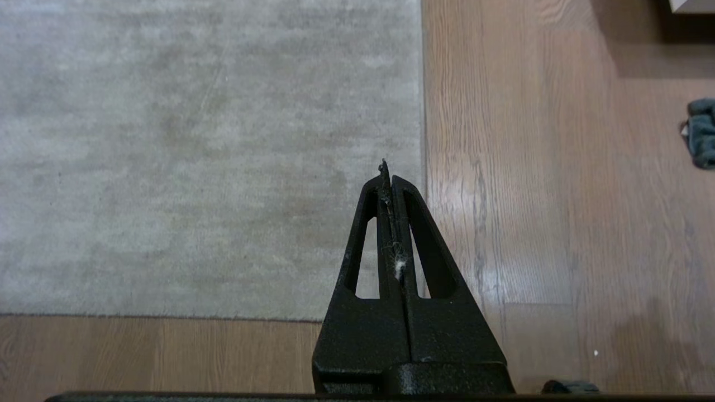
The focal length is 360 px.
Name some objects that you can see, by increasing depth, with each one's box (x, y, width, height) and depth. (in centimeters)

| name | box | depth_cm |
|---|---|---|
| dark teal cloth | [688, 98, 27, 71] | 72.6 |
| gray rug | [0, 0, 423, 320] | 73.5 |

